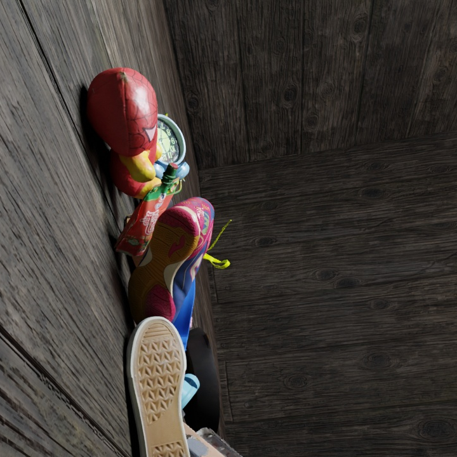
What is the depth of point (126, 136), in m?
0.789
